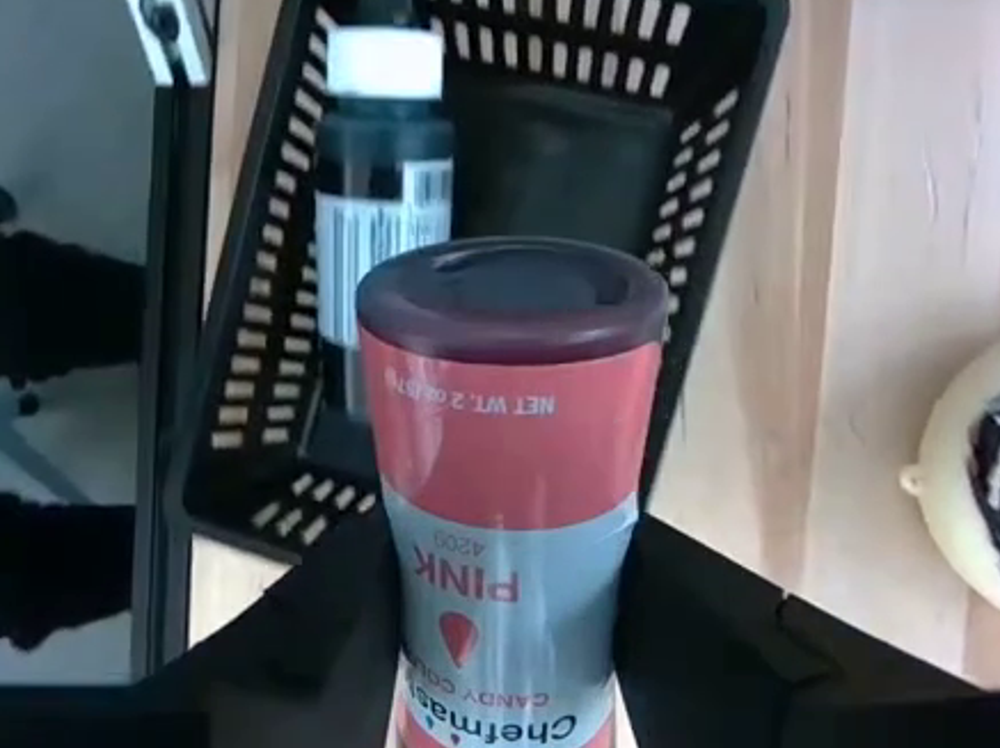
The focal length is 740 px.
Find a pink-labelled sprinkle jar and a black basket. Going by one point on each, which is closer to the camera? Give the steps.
Pink-labelled sprinkle jar: pixel (497, 529), depth ≈ 7.7 cm
Black basket: pixel (703, 117), depth ≈ 18.9 cm
Compare the depths: 7.7 < 18.9
Answer: pink-labelled sprinkle jar
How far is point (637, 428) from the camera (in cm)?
7.9
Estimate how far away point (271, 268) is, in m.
0.187
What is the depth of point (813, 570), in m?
0.209
